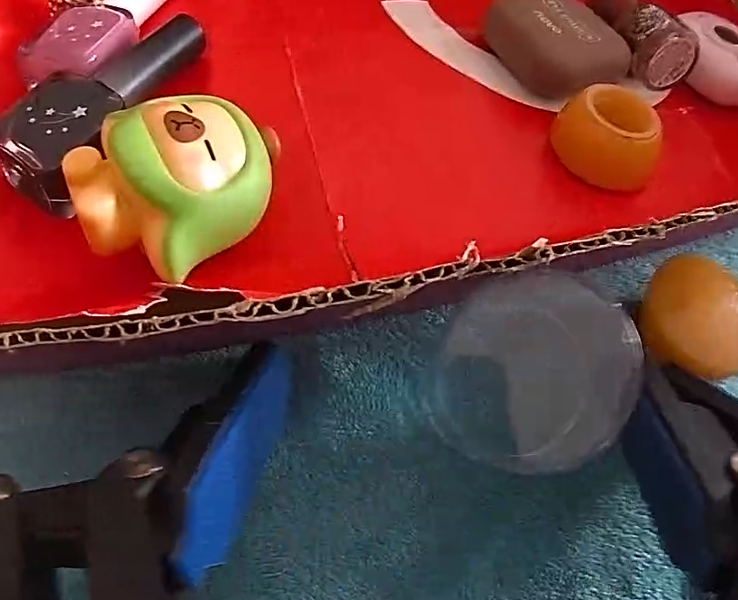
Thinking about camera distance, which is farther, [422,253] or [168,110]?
[422,253]

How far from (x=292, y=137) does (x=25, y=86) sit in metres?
0.097

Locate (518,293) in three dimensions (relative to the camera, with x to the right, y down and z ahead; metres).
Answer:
(0.028, -0.001, 0.103)

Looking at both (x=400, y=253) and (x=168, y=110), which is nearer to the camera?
(x=168, y=110)

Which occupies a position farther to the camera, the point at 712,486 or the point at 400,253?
the point at 400,253

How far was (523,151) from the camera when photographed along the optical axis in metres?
0.163

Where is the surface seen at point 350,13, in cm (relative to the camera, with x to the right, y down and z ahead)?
(-1.0, -10.8, 19.2)

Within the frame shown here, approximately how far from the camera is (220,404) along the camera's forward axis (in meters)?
0.100

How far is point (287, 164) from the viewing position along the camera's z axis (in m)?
0.151

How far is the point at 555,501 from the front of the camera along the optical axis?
0.378 feet

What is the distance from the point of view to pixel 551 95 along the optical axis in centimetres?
17.6

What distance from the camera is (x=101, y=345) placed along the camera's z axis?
8.9 centimetres

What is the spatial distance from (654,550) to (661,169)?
0.125 metres

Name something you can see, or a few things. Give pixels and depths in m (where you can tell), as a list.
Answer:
- red-lined cardboard tray (359, 289): 0.091 m
- orange dome-shaped cap (700, 316): 0.119 m
- glitter jar (660, 42): 0.169 m
- clear plastic cup (535, 371)
- pink round case (727, 69): 0.173 m
- orange pot (607, 137): 0.147 m

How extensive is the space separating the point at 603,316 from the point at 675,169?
0.105 metres

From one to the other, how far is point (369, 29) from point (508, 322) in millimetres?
136

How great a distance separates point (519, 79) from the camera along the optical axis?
0.588ft

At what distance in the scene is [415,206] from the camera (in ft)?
0.486
